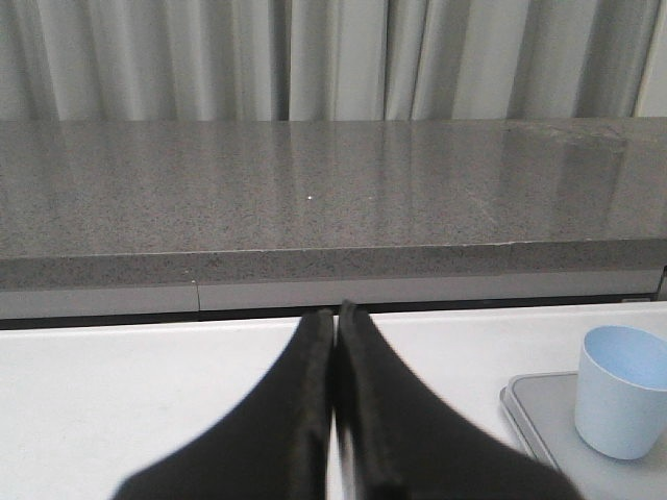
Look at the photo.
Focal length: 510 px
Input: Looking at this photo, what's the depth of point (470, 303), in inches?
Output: Looks like 26 inches.
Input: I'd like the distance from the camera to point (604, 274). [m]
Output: It's about 0.65 meters away.
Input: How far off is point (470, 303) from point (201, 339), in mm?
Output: Around 332 millimeters.
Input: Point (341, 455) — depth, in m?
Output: 0.10 meters.
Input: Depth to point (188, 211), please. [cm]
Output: Estimated at 67 centimeters.
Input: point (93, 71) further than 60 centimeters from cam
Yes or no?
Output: Yes
